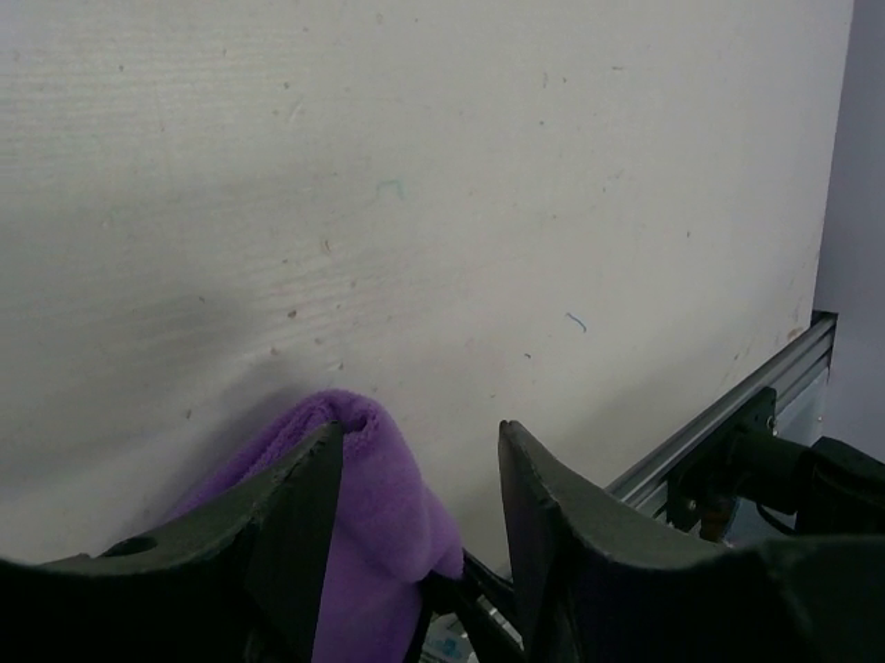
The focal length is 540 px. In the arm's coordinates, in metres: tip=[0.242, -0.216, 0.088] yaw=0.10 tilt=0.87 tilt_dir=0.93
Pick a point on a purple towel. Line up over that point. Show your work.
Purple towel: pixel (394, 535)
Spot straight below the gripper: (297, 359)
Offset right in the picture ≈ 0.020 m
Offset up in the picture ≈ -0.068 m
Picture right, in the arm's axes = (cos(yaw), sin(yaw)) = (cos(0.10), sin(0.10)) = (0.995, 0.100)
Picture up, in the arm's axes = (-sin(yaw), cos(yaw)) = (-0.100, 0.995)
Move = offset right × picture right + offset up × picture up = 0.020 × (0.995, 0.100) + (-0.068) × (-0.100, 0.995) = (0.027, -0.066) m
New position = tip + move = (0.242, -0.216) + (0.027, -0.066) = (0.269, -0.282) m
Distance to move = √(0.027² + (-0.066)²) = 0.071 m
Lined up before the move (within 0.02 m)? 0.071 ≥ 0.02, so no
